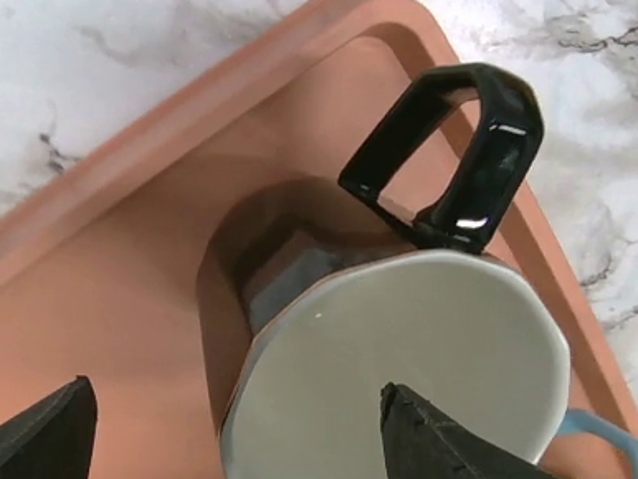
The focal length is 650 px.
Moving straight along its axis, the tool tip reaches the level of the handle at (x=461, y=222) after 2.3 centimeters.
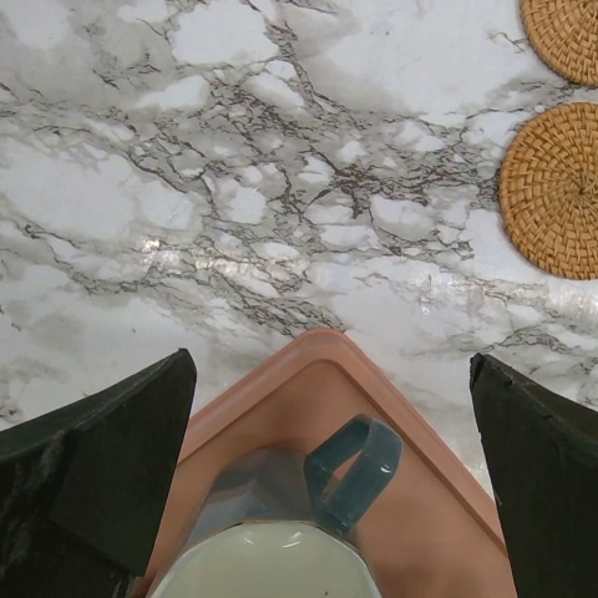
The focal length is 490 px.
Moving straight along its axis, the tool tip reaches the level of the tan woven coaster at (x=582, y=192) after 16.1 centimeters.
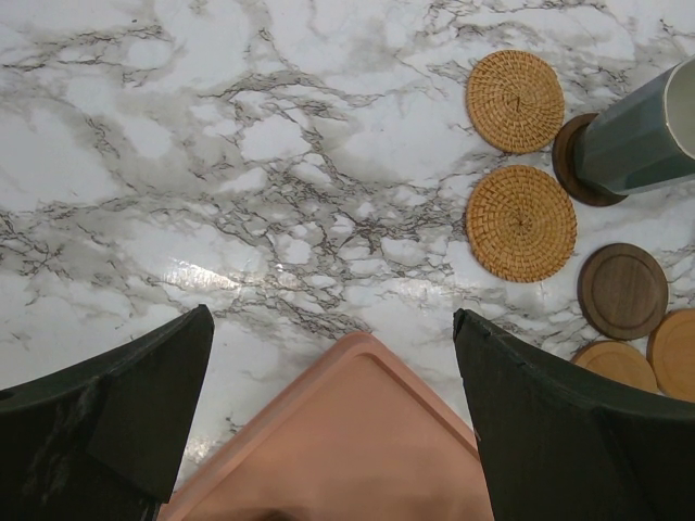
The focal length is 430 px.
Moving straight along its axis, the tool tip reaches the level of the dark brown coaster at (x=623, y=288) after 15.3 centimeters.
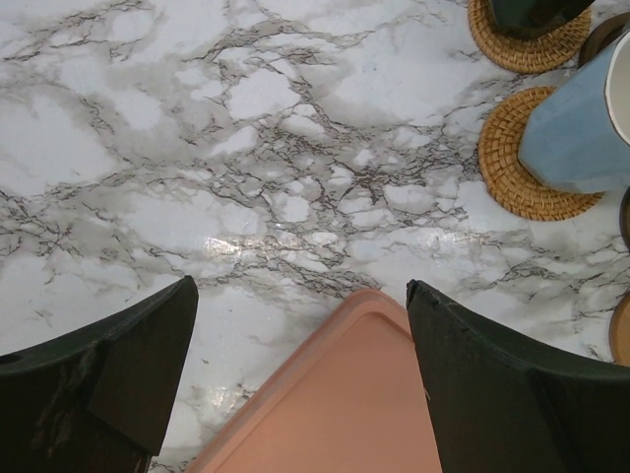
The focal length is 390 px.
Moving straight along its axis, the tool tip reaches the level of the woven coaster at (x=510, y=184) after 14.5 centimeters.
